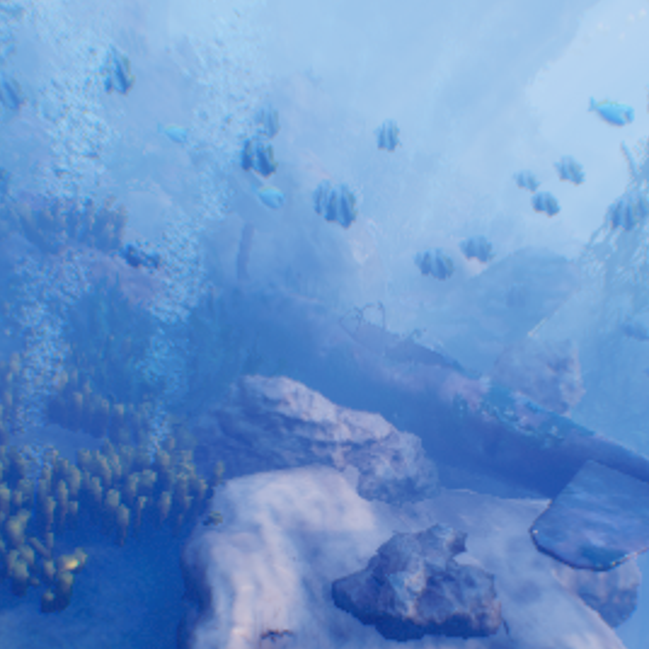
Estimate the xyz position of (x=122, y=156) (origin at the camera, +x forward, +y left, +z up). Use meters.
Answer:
(23.75, 5.50, 4.31)

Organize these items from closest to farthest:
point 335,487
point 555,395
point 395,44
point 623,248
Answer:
point 335,487 < point 555,395 < point 623,248 < point 395,44

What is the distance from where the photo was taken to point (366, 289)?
59.3 ft

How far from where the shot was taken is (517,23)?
3590 centimetres

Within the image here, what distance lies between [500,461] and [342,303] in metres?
6.70

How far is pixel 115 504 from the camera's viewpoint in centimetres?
835

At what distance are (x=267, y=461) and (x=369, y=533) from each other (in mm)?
1788

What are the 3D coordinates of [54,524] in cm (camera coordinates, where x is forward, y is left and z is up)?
(835, 288, -221)

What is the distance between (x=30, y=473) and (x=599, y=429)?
11.3m

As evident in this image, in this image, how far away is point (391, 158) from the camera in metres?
29.4

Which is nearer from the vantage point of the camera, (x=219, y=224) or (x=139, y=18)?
(x=219, y=224)

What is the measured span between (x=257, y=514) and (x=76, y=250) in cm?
662

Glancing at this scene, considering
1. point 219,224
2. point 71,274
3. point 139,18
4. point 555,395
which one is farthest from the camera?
point 139,18

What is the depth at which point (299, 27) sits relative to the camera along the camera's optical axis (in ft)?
153

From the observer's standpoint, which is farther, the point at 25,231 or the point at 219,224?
the point at 219,224

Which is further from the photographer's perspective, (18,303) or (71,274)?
(71,274)

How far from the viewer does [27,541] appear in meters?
8.05

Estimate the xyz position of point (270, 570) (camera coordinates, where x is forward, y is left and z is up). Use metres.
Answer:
(7.43, 0.54, -2.47)

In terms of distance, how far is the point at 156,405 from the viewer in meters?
10.8

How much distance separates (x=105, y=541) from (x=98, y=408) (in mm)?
2168

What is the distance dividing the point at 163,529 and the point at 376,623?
286 centimetres

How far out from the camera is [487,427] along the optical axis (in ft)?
34.1

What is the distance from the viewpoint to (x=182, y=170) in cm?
2457
